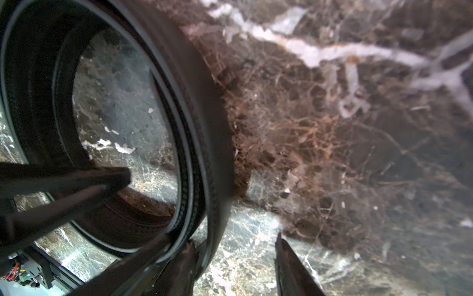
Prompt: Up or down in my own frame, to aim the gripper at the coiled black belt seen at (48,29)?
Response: To aim directly at the coiled black belt seen at (48,29), the end effector must shift, in its own frame, up.

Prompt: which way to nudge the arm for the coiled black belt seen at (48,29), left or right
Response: In the photo, the coiled black belt seen at (48,29) is found to the left of the gripper.

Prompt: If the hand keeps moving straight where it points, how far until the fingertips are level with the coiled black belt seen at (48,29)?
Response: The fingertips would draw even with the coiled black belt seen at (48,29) after a forward move of 5.6 cm.

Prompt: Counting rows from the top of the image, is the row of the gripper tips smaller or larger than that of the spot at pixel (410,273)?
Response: The row number is smaller for the gripper tips.

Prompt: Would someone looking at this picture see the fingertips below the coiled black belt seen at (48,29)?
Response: Yes.

